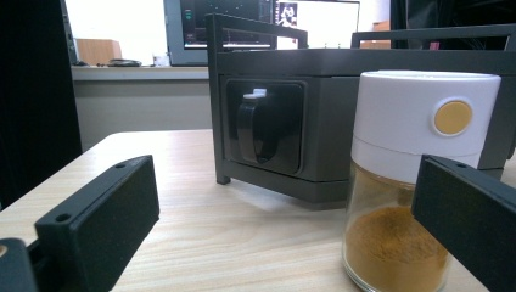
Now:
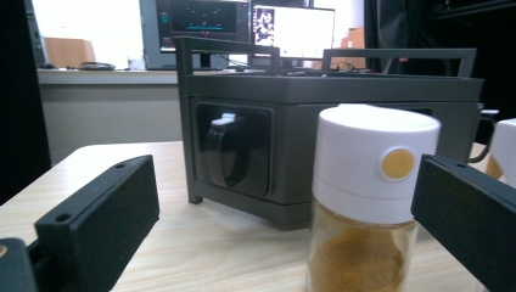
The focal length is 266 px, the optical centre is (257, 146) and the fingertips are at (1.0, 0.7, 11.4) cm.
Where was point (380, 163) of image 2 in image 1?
[432, 117]
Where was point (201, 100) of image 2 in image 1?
[231, 77]
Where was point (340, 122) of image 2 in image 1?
[385, 76]
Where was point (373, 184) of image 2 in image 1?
[423, 140]
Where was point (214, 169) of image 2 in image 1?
[245, 145]
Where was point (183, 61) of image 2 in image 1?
[213, 39]
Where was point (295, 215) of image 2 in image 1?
[327, 194]
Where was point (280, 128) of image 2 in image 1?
[313, 101]
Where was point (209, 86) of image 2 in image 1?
[240, 63]
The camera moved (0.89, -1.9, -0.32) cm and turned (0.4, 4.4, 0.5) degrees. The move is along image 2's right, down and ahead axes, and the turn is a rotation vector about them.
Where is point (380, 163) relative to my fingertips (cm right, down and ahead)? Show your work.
Same point in image 1: (432, 117)
Lens distortion: small
Without the rotation = (432, 117) rotated by (-0.4, -4.4, -0.5) degrees = (404, 119)
Parallax in y = 119 - 163 = -44 px
Pixels from centre = 119 - 146 = -27 px
Depth = (focal length * move down - pixels from centre * move ahead) / parallax = (266 * (-1.9) - (-27) * (-0.32)) / (-44) = (-505.4 - 8.64) / (-44) = -514.04 / (-44) = 11.7 cm
Right of the camera = (x - centre x) * depth / focal length = (380 - 257) * 11.7 / 266 = 5.4 cm
Down from the camera = (y - centre y) * depth / focal length = (163 - 146) * 11.7 / 266 = 0.7 cm
Offset = (right, down, depth) - fingertips = (5.4, 0.7, 11.7) - (1.0, 0.7, 11.4) = (4.4, 0.0, 0.3) cm
Is that point where the fingertips would close? maybe
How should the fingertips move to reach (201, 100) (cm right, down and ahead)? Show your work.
Same point in image 1: (231, 77)
Lens distortion: small
Without the rotation = (231, 77) rotated by (-0.4, -4.4, -0.5) degrees = (210, 79)
Parallax in y = 79 - 100 = -21 px
Pixels from centre = 79 - 146 = -67 px
Depth = (focal length * move down - pixels from centre * move ahead) / parallax = (266 * (-1.9) - (-67) * (-0.32)) / (-21) = (-505.4 - 21.44) / (-21) = -526.84 / (-21) = 25.1 cm
Right of the camera = (x - centre x) * depth / focal length = (201 - 257) * 25.1 / 266 = -5.3 cm
Down from the camera = (y - centre y) * depth / focal length = (100 - 146) * 25.1 / 266 = -4.3 cm
Offset = (right, down, depth) - fingertips = (-5.3, -4.3, 25.1) - (1.0, 0.7, 11.4) = (-6.3, -5.0, 13.7) cm
Is that point where the fingertips would close? no
